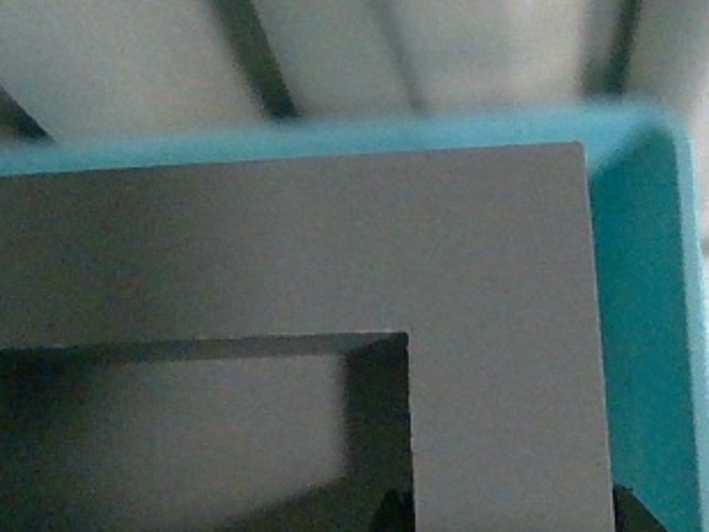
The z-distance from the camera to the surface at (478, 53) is 0.202 meters.
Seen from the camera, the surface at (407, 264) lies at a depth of 0.092 meters.
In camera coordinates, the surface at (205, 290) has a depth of 0.094 meters.
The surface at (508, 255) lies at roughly 0.091 meters from the camera.
